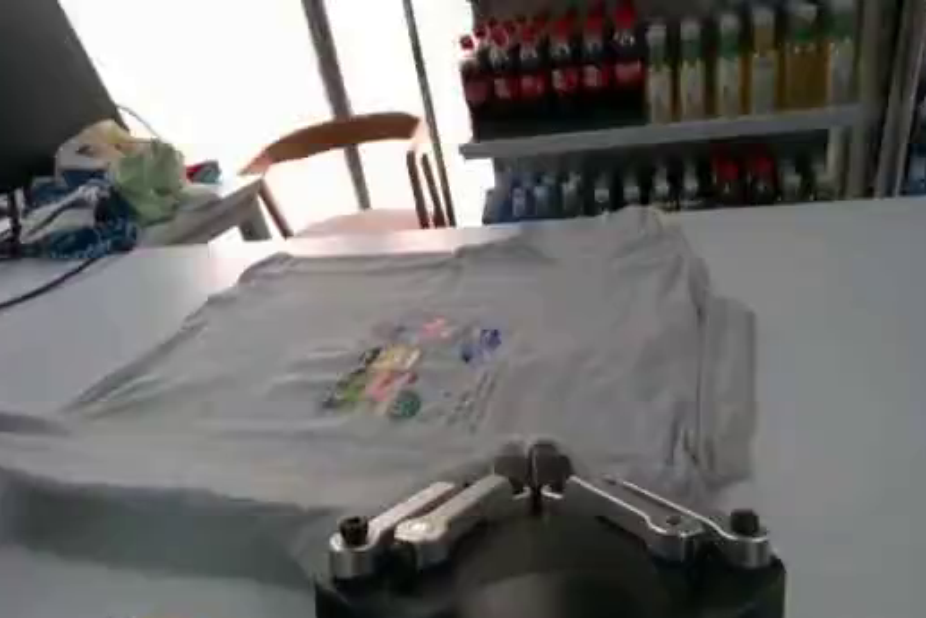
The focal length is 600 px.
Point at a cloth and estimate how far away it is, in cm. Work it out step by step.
Location: (351, 377)
Opposite edges: (89, 390), (750, 349)
Size in the image = √((750 - 89)² + (390 - 349)²) = 662 px
Real size ≈ 59.4 cm
Depth = focal length × real size / size in the image = 600 × 59.4 / 662 = 53.8 cm
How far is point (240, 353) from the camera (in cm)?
57.6
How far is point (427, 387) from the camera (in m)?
0.477
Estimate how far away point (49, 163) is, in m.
1.137
